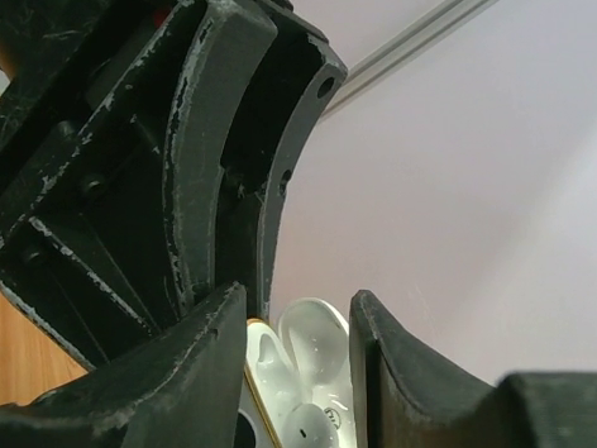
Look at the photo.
The front-to-back separation from the surface at [6, 256] back to the surface at [434, 89] is 612 millimeters.
In terms of distance to the camera, between the surface at [82, 41] and the surface at [271, 195] the larger belongs to the surface at [271, 195].
The surface at [38, 134] sits 142 millimeters from the camera.
Between the surface at [478, 32] and the surface at [482, 370], the one that comes first in depth is the surface at [482, 370].
A straight line from the surface at [478, 32] to the surface at [482, 370] would be 451 millimeters long.
